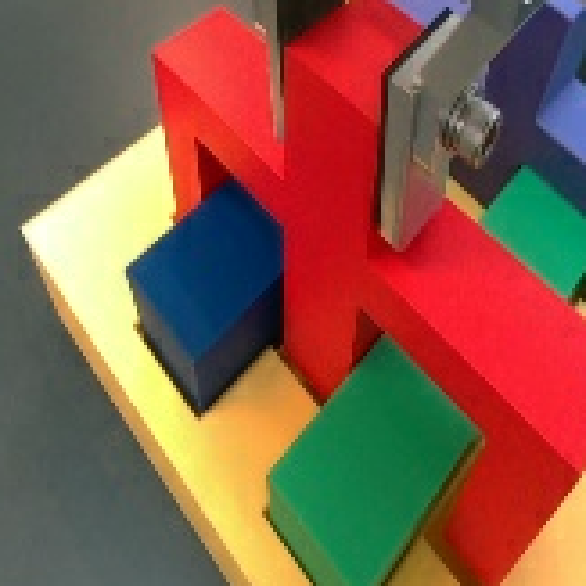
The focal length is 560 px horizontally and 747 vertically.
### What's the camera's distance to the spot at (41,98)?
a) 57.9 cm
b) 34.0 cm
b)

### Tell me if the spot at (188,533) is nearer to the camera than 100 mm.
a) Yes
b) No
b)

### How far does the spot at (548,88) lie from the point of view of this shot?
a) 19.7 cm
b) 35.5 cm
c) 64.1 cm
a)

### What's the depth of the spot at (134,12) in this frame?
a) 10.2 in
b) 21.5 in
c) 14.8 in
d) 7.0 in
c)

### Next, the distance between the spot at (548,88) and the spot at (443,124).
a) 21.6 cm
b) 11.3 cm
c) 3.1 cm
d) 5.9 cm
b)

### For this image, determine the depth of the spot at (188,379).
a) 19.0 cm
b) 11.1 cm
a)

